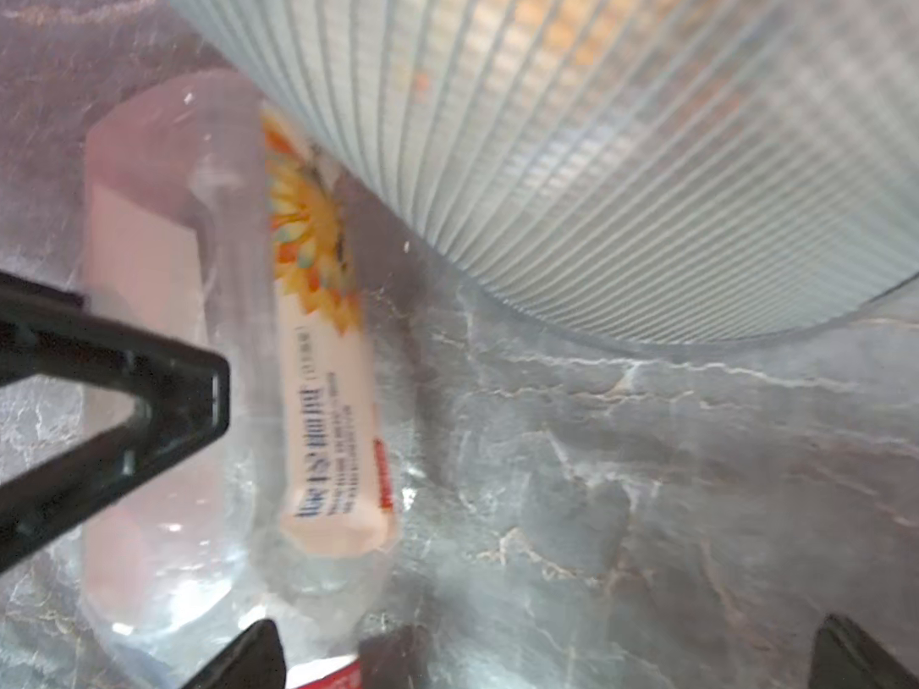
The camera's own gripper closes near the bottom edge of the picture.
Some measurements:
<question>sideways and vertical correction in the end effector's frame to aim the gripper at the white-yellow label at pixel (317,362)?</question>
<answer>left 50 millimeters; up 20 millimeters</answer>
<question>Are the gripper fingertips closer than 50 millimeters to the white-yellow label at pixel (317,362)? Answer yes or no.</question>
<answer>no</answer>
